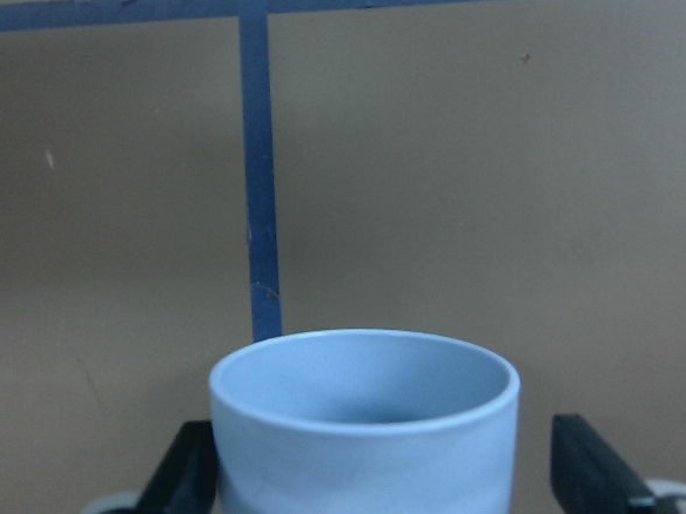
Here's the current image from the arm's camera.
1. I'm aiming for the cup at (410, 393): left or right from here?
right
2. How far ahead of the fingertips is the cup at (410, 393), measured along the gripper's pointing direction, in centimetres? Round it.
1
